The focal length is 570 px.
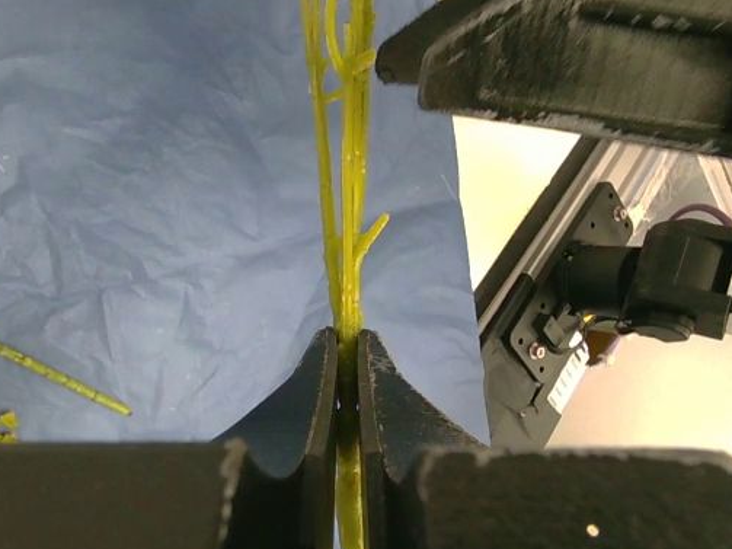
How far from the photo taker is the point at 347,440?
0.394ft

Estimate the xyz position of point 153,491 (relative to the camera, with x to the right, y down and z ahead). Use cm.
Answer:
(-1.2, 1.2, 3.2)

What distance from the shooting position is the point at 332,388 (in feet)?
0.34

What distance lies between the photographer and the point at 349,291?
136 mm

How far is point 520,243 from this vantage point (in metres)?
0.50

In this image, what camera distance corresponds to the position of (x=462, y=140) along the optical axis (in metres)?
0.45

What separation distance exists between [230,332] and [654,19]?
285mm

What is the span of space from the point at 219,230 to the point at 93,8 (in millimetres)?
134

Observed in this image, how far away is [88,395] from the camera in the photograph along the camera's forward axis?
0.30 m

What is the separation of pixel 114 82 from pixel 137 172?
0.05 m

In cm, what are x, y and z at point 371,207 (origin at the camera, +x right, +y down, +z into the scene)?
(0.4, -4.6, 39.7)

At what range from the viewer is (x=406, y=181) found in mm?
409

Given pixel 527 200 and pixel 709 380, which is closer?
pixel 527 200

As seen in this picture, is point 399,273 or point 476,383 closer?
point 399,273

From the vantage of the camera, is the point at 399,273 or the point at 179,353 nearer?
the point at 179,353

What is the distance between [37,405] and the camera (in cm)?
28.9

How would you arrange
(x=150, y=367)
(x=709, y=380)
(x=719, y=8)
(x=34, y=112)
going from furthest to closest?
(x=709, y=380) → (x=150, y=367) → (x=34, y=112) → (x=719, y=8)

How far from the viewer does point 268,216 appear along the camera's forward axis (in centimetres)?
35.7

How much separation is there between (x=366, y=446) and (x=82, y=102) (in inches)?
11.24

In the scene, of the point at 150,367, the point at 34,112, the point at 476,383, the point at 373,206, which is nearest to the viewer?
the point at 34,112

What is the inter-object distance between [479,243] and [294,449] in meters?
0.41

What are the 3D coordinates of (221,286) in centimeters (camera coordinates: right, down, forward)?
(-8.7, 0.7, 34.3)

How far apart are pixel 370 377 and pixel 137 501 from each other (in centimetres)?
7.7
